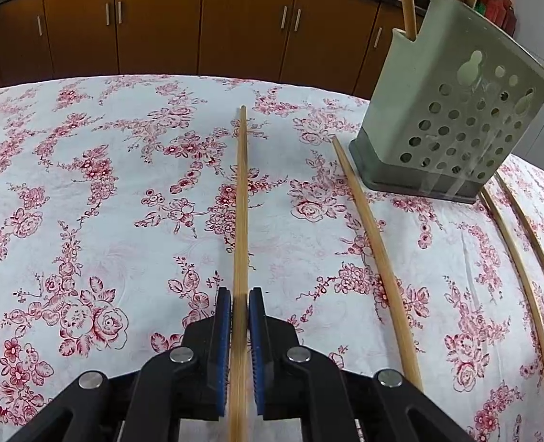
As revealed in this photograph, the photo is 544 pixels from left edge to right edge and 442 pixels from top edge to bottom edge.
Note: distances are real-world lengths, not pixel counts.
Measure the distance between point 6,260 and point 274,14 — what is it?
1.290m

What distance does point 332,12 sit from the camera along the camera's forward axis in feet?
3.358

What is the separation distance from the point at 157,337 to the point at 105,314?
0.086 feet

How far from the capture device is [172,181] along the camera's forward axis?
0.171 meters

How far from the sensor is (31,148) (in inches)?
6.55

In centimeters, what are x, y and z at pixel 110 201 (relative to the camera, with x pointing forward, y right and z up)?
(15.2, -9.3, 1.2)

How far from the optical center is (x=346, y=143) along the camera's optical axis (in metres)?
0.237

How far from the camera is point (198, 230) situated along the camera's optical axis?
0.152 m

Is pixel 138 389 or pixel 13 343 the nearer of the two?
pixel 138 389

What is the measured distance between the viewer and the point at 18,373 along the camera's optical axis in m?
0.079

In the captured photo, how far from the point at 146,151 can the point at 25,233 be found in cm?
9.7

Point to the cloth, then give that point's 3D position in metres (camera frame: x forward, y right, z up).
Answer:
(49, 248), at (0.123, -0.116, -0.015)

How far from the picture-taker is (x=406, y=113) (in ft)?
0.526

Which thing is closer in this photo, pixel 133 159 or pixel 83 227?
pixel 83 227

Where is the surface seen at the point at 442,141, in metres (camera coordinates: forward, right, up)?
(0.175, 0.120, 0.055)

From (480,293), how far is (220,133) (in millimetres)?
220

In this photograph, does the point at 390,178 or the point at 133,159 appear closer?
the point at 133,159

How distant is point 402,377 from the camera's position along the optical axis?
66mm
